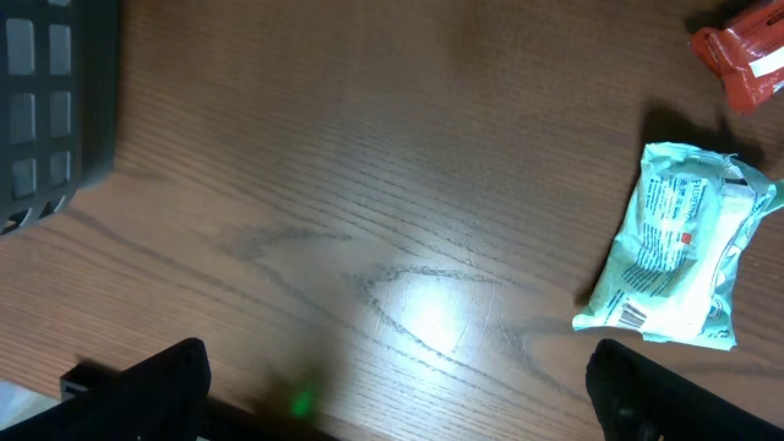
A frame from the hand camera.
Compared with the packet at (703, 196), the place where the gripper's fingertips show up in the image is lower.
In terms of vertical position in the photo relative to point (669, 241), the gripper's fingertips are further down.
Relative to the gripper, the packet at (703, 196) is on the right.
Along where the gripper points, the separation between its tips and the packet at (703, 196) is 10.9 cm.
